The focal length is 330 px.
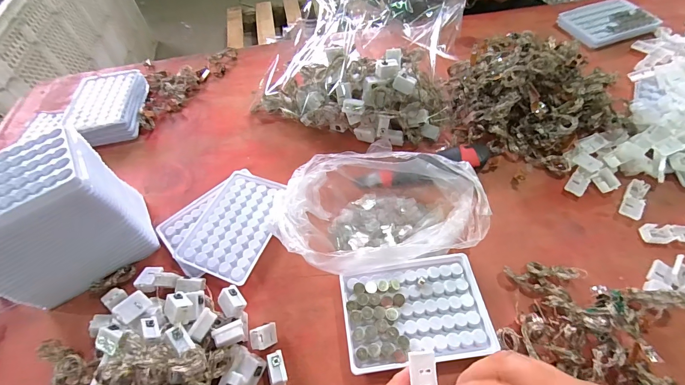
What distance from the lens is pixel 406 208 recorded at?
1.302 feet

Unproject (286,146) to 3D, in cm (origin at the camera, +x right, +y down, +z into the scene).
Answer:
(-7.9, -6.5, 47.4)

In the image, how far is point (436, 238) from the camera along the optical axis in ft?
1.095

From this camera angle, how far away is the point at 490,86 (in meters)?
0.445

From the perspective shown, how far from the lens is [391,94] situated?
1.380 feet

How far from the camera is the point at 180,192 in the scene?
0.447 m

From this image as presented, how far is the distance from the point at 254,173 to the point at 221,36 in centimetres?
159.7

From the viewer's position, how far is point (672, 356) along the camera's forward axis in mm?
294

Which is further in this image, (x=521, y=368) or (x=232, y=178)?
(x=232, y=178)

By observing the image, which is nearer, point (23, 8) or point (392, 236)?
point (392, 236)

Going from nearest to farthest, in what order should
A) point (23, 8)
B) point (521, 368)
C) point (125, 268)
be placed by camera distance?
point (521, 368), point (125, 268), point (23, 8)

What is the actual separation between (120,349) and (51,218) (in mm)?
137

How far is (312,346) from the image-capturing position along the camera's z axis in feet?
1.049

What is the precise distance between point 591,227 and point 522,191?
7.9 centimetres

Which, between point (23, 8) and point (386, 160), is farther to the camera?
point (23, 8)

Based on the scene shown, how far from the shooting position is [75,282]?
357mm

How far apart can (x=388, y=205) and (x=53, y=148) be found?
1.128 ft

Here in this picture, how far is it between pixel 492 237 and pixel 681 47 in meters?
0.465

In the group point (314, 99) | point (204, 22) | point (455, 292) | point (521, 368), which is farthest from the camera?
point (204, 22)

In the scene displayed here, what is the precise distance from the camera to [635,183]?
390mm

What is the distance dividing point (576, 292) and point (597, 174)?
0.156 metres

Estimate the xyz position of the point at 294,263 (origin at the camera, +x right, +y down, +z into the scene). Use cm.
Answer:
(-5.3, 7.9, 37.1)

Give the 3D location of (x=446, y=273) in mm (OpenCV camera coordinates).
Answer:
(104, 81, 333)
